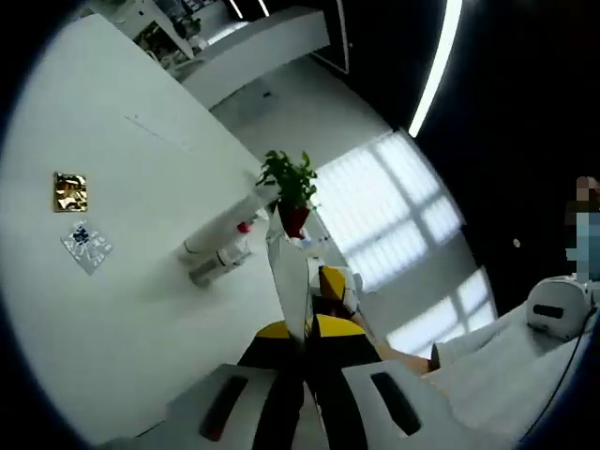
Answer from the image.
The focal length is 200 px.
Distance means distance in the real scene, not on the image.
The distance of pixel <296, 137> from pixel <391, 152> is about 1.40 metres.
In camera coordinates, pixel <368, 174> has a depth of 2.55 metres.
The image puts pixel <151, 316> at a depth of 0.19 metres.
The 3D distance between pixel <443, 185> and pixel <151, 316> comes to 3.14 metres.
